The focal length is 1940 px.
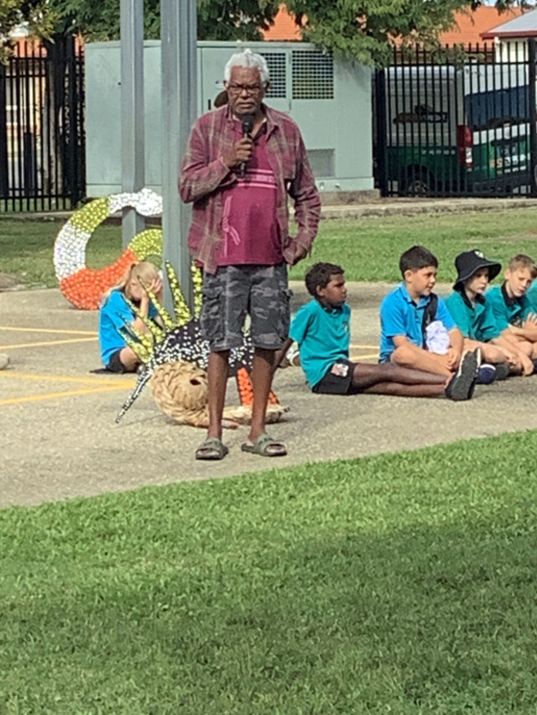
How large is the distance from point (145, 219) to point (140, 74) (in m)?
3.27

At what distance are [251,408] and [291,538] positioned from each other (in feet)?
8.15

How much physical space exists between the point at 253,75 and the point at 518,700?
4.20m

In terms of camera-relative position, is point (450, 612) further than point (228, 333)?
No

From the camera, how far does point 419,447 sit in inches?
353

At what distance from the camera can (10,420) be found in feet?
32.7

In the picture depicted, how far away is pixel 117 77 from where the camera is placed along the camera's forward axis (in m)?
26.6

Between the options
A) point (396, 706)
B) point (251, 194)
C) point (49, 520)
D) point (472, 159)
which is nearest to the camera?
point (396, 706)

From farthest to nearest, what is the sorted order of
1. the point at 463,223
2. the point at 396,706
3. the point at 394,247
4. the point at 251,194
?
the point at 463,223 → the point at 394,247 → the point at 251,194 → the point at 396,706

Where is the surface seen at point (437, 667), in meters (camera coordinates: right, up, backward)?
(0.45, -0.83, -5.25)

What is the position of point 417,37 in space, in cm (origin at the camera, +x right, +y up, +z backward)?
(246, 528, -3195)

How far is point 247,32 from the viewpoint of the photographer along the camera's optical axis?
1259 inches

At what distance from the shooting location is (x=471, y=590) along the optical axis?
20.0 ft

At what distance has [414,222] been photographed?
86.7 ft

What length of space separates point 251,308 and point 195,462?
0.74 metres

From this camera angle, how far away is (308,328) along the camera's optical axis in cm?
1070

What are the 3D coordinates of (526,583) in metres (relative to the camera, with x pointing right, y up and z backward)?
(0.81, -0.71, -6.15)

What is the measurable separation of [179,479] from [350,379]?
258cm

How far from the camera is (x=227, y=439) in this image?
9312mm

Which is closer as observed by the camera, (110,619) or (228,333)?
(110,619)

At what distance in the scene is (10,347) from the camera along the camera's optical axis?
1331cm

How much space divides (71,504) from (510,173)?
85.3 feet

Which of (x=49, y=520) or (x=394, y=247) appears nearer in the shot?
(x=49, y=520)
